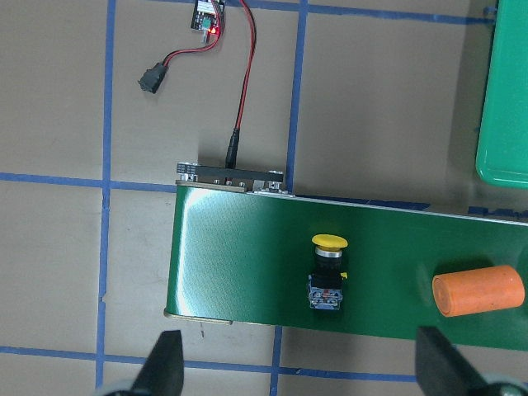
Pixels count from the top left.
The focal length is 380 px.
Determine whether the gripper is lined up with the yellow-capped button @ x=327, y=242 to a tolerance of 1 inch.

no

